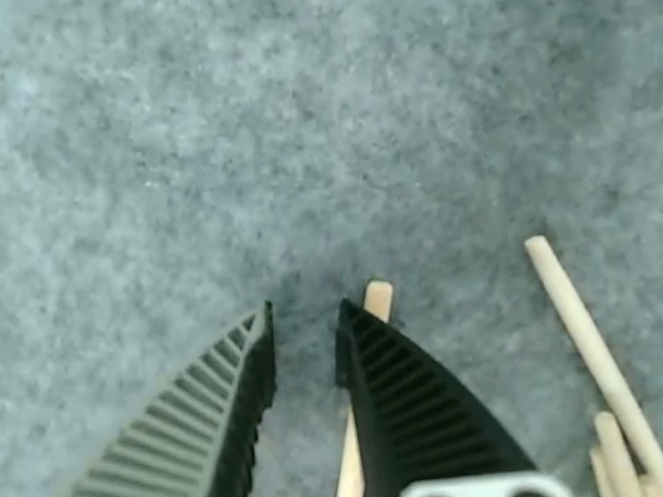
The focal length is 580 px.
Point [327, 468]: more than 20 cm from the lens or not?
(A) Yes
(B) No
B
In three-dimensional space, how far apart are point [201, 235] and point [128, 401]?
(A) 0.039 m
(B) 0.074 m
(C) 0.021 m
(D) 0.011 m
A
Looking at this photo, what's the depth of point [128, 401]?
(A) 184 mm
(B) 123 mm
B
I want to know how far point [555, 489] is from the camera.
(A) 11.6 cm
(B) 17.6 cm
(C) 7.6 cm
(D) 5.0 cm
C
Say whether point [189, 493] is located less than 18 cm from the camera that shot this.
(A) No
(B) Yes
B
